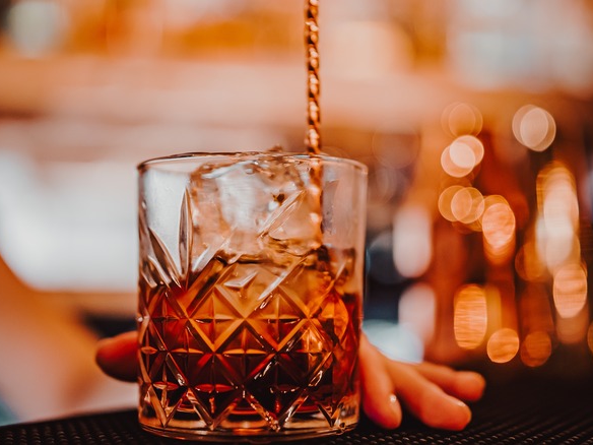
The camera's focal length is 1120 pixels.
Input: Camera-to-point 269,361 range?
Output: 0.415 m
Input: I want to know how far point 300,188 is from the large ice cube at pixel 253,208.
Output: 0.020 m
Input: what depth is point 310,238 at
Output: 0.429 m
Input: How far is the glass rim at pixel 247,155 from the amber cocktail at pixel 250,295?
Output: 0.052 m
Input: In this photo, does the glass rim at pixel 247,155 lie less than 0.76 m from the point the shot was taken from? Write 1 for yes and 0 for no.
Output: 1
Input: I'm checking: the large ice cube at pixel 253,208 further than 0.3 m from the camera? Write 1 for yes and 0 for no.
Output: 1
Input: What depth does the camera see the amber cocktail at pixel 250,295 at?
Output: 0.420 m
